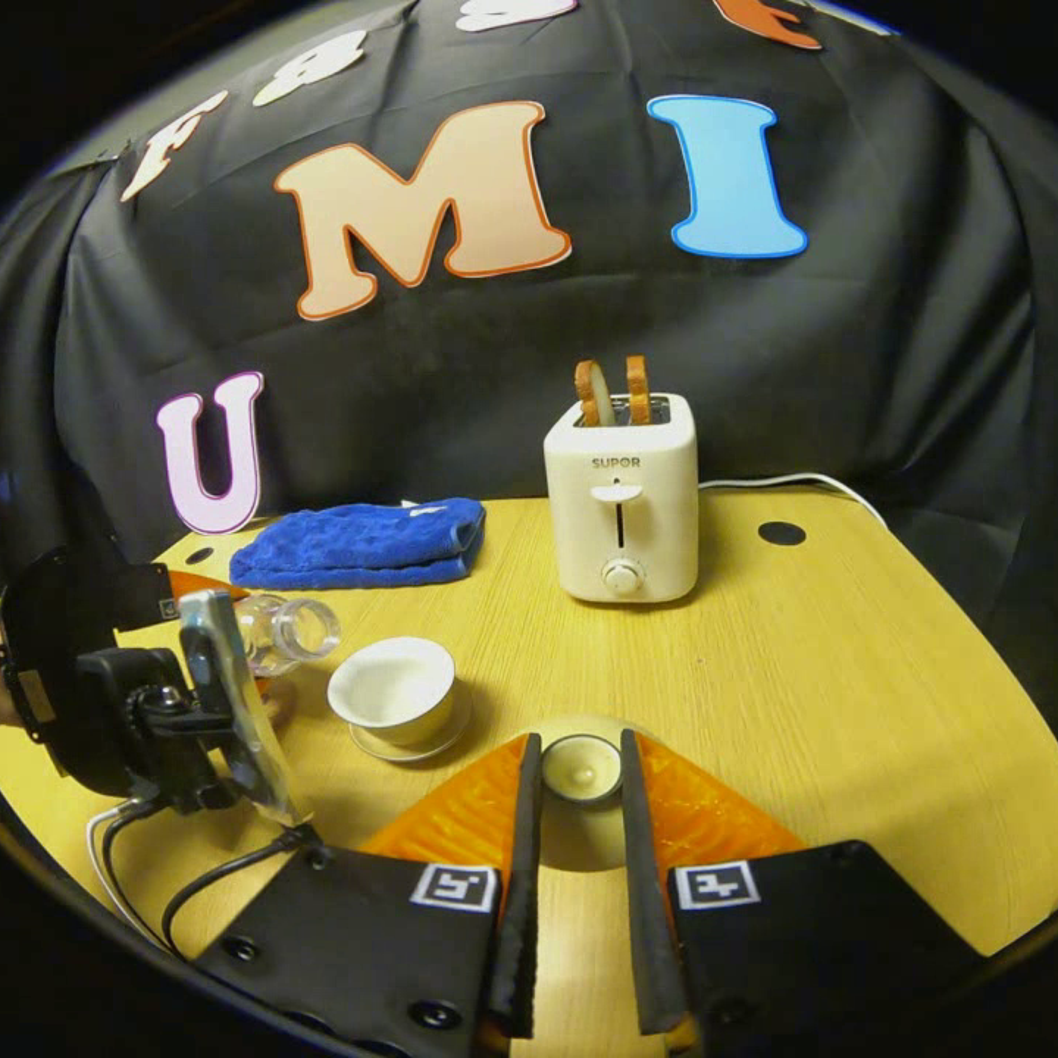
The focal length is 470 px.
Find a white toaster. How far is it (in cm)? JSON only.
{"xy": [619, 468], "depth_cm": 34.5}
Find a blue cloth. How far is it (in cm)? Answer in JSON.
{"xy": [357, 545], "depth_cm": 52.3}
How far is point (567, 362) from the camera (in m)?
0.55
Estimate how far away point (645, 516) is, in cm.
36.2
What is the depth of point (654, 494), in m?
0.35
